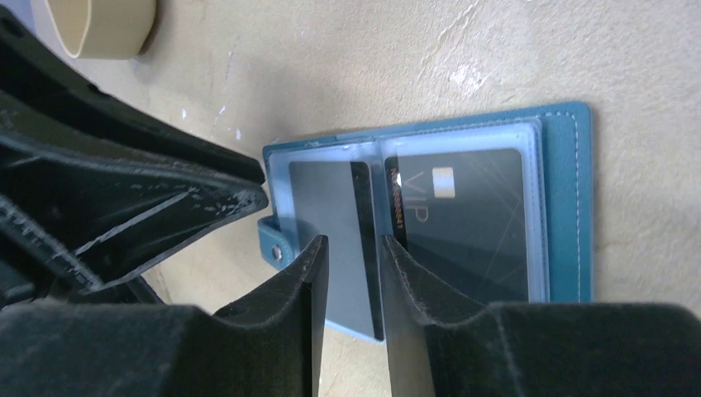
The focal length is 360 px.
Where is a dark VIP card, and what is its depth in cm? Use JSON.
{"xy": [456, 190], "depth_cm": 12.7}
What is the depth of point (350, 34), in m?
0.154
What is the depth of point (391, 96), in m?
0.149
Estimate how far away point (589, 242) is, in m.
0.109
